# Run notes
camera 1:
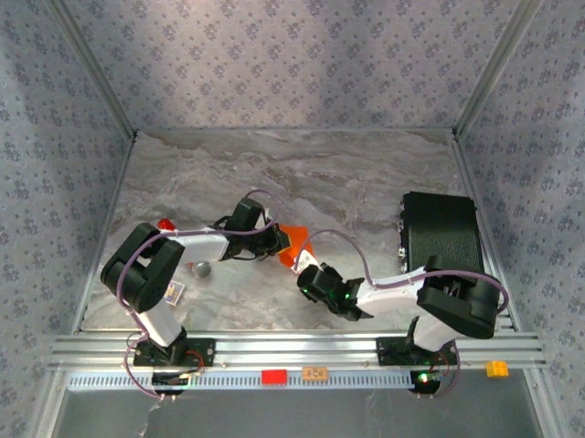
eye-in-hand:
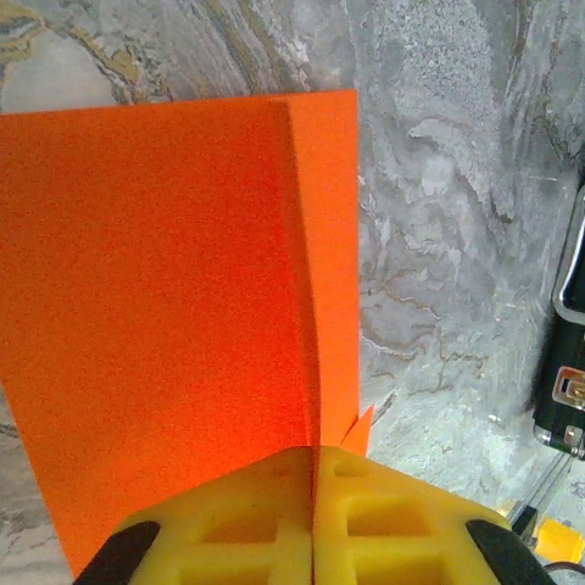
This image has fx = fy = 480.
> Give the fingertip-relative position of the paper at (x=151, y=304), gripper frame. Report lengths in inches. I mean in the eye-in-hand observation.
1.3 to the left, then 1.1 up, then 0.7 forward
